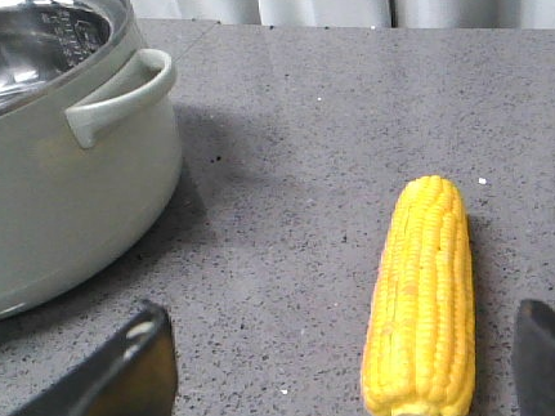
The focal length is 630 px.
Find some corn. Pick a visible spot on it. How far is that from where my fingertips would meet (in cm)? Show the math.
Where the fingertips would meet: at (344, 345), depth ≈ 11.7 cm
Corn: at (417, 361), depth ≈ 27.2 cm
Ahead = object depth - fingertip depth = 27.2 - 11.7 = 15.5 cm
Right of the fingertips ≈ 3.2 cm
Down from the fingertips ≈ 4.9 cm
Distance = √(ahead² + right² + down²) = √(15.5² + 3.2² + 4.9²) = 16.6 cm
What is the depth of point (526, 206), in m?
0.409
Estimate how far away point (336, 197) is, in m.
0.441
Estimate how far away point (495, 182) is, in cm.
43.2
